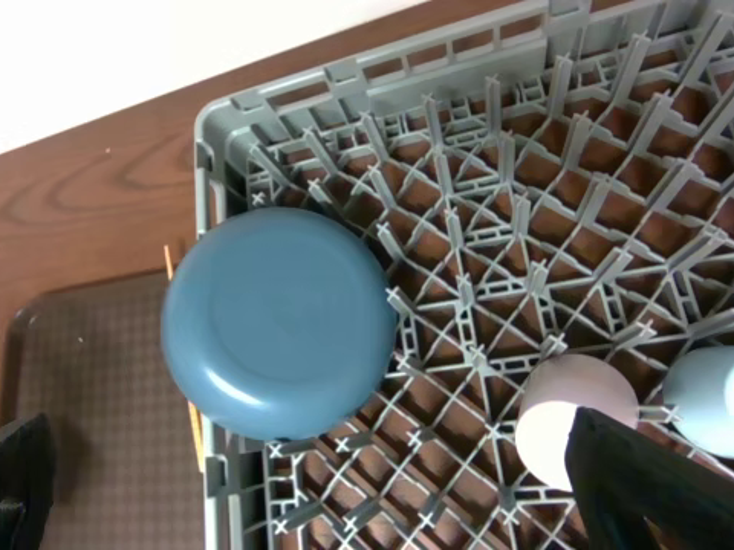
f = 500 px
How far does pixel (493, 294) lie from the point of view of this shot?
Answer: 436 millimeters.
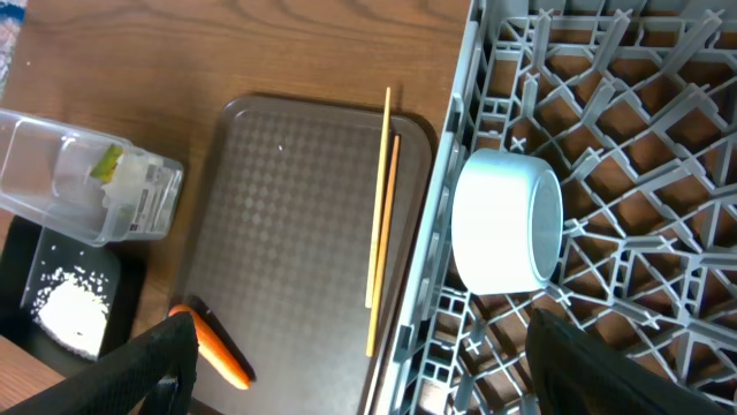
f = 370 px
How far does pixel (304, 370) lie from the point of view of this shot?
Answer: 422 millimeters.
